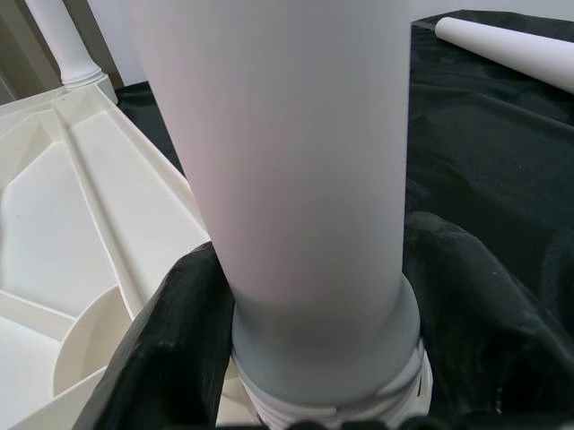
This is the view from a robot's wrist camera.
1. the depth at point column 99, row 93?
42.1 centimetres.
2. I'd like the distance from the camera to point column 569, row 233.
19.2 centimetres.
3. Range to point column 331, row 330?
6.4 centimetres.
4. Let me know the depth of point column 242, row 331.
7.4 centimetres.
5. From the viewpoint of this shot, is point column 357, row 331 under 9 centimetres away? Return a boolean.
True
